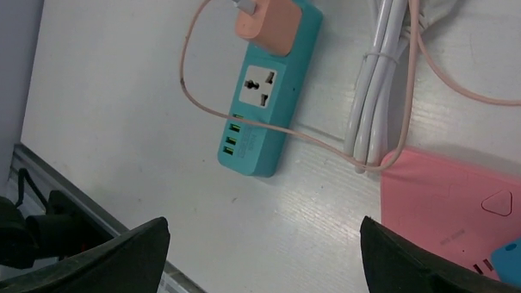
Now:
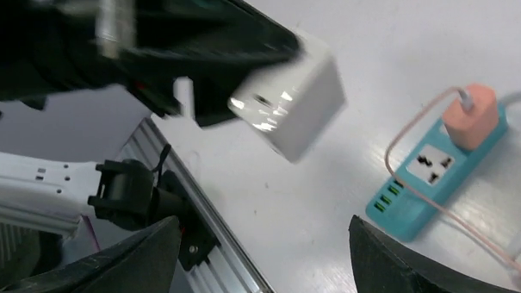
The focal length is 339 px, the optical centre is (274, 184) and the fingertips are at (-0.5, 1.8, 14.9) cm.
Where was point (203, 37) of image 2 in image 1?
out of view
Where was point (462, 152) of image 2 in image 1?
[279, 61]
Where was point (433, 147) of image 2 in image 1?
[255, 67]
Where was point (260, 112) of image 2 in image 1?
out of view
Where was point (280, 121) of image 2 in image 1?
out of view
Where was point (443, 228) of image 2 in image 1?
[297, 148]
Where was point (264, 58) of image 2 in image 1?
out of view
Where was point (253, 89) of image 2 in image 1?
out of view
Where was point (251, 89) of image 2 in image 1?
out of view
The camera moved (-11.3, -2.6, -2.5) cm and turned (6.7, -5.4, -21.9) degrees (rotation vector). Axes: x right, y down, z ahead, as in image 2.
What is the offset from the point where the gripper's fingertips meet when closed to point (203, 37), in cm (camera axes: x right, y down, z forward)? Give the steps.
Same point in image 1: out of view, so can't triangulate
Depth by eye: about 17.0 cm
Right of the camera = (x - centre x) * depth / focal length = (203 - 274) * 17.0 / 339 = -3.6 cm
Down from the camera = (y - centre y) * depth / focal length = (37 - 184) * 17.0 / 339 = -7.4 cm
Offset = (right, down, depth) - fingertips = (-3.6, -7.4, 17.0) - (-0.5, 1.8, 14.9) = (-3.1, -9.2, 2.1) cm
Would closing now pinch that exact spot? no
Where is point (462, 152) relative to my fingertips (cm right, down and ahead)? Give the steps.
Same point in image 1: (279, 61)
Lens distortion: small
Without the rotation = (279, 61) rotated by (-6.7, 5.4, 21.9) degrees = (347, 119)
Shift in x = 347 - 462 = -115 px
Pixels from centre = 347 - 274 = 73 px
Depth = (focal length * move right - pixels from centre * move ahead) / shift = (339 * (-11.3) - 73 * (-2.5)) / (-115) = (-3830.7 - (-182.5)) / (-115) = -3648.2 / (-115) = 31.7 cm
Right of the camera = (x - centre x) * depth / focal length = (462 - 274) * 31.7 / 339 = 17.6 cm
Down from the camera = (y - centre y) * depth / focal length = (152 - 184) * 31.7 / 339 = -3.0 cm
Offset = (right, down, depth) - fingertips = (17.6, -3.0, 31.7) - (-0.5, 1.8, 14.9) = (18.1, -4.8, 16.8) cm
Would closing now pinch that exact spot? no
